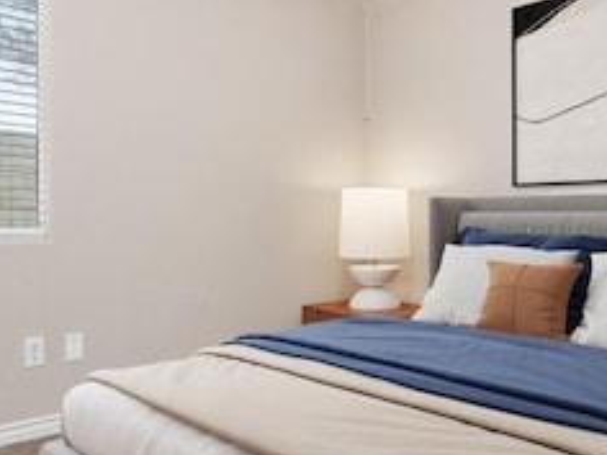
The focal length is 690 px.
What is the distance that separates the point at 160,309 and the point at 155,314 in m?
0.04

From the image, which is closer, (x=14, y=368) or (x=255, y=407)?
(x=255, y=407)

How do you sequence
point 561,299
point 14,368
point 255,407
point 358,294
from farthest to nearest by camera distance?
point 358,294, point 14,368, point 561,299, point 255,407

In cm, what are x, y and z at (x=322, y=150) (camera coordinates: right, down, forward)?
(14, -50, 445)

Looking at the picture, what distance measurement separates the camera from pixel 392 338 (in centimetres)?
250

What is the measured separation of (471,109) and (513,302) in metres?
1.62

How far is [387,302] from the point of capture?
13.2ft

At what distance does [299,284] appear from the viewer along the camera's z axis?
4.33 metres

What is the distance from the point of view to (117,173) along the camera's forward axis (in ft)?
11.7

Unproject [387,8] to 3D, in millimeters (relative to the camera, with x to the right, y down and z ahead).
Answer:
(571, -1458, 4542)

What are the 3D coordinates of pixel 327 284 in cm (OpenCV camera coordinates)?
(18, 36, 450)

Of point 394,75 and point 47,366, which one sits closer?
point 47,366

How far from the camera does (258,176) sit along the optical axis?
4123mm

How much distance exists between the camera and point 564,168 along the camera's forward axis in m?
3.52

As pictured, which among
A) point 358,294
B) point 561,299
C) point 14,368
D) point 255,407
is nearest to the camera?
point 255,407

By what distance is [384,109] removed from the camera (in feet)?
15.0

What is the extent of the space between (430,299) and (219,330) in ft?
4.45

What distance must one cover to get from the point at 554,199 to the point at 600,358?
148 centimetres

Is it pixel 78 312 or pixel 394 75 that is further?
pixel 394 75

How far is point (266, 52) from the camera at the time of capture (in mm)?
4144

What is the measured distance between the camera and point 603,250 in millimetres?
2975

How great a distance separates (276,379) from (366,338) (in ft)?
1.82

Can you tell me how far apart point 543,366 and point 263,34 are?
2793 millimetres
